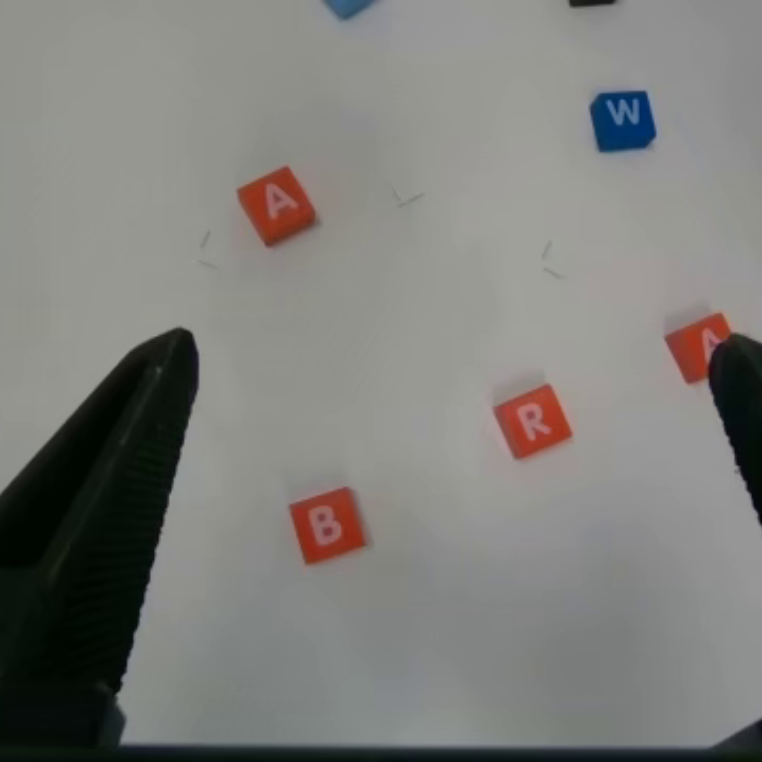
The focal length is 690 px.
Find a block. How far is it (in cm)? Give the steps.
Location: (274, 200)
Edge pixels: (262, 178), (292, 234)
Size in pixels = √((292 − 262)² + (234 − 178)²) = 64 px
Real size ≈ 3.2 cm
Distance from the camera = focal length × real size ÷ size in pixels = 690 × 3.2 ÷ 64 = 34.5 cm
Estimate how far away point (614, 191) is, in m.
0.39
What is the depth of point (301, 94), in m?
0.38
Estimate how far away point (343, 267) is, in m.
0.36
